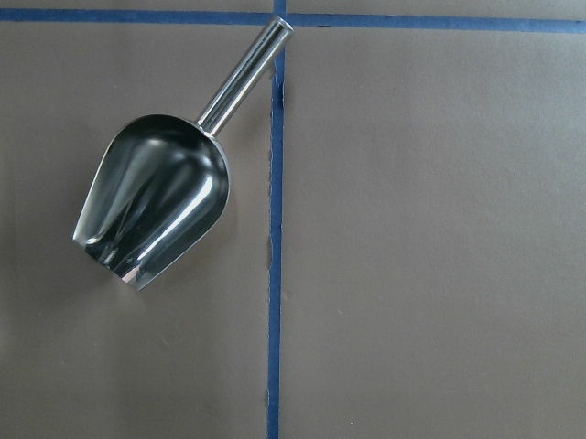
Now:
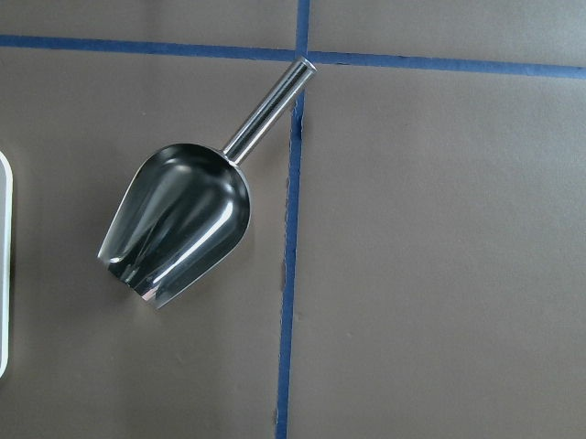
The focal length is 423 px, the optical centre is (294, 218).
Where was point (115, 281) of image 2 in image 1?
[94, 263]
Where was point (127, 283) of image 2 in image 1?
[106, 264]
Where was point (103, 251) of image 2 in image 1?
[78, 233]
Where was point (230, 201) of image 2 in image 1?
[209, 175]
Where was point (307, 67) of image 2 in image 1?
[282, 26]
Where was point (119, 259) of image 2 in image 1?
[95, 240]
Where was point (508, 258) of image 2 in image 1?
[505, 227]
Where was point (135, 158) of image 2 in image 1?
[108, 134]
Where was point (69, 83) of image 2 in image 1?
[35, 57]
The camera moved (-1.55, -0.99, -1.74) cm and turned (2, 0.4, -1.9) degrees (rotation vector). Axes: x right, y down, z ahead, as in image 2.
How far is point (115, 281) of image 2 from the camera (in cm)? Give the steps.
Same point in image 1: (94, 263)
Lens distortion: small
With the camera's turn undone = (94, 263) rotated by (-2, -0.4, 1.9) degrees = (88, 271)
Disparity in x = 88 - 115 = -27 px
Pixels from centre = 88 - 294 = -206 px
Depth = (focal length · move right - pixels from centre · move ahead) / disparity = (423 · (-1.55) - (-206) · (-1.74)) / (-27) = (-655.65 - 358.44) / (-27) = -1014.09 / (-27) = 37.6 cm
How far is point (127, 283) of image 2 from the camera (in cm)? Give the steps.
Same point in image 1: (106, 264)
Lens distortion: small
With the camera's turn undone = (106, 264) rotated by (-2, -0.4, 1.9) degrees = (100, 273)
Disparity in x = 100 - 127 = -27 px
Pixels from centre = 100 - 294 = -194 px
Depth = (focal length · move right - pixels from centre · move ahead) / disparity = (423 · (-1.55) - (-194) · (-1.74)) / (-27) = (-655.65 - 337.56) / (-27) = -993.21 / (-27) = 36.8 cm
